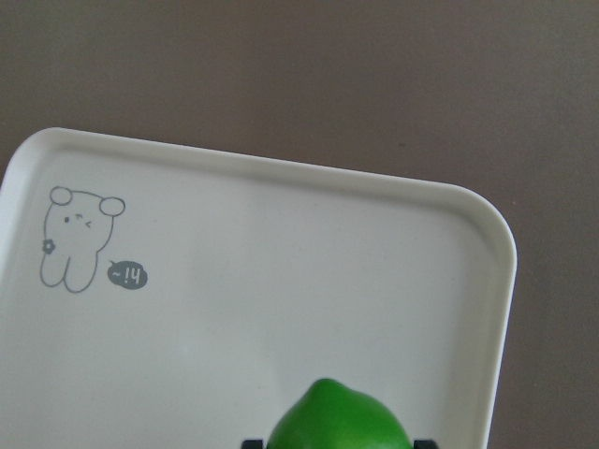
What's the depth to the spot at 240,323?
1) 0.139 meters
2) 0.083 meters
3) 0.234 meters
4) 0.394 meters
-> 3)
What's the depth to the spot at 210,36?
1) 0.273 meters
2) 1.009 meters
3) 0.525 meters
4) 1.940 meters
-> 1)
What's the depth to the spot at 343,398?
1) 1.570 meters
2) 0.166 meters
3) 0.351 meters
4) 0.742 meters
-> 2)
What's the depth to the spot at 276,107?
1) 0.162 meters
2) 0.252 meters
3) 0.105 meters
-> 2)
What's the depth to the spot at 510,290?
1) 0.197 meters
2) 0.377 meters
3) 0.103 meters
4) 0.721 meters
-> 1)
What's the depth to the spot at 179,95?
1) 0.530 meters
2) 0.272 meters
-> 2)
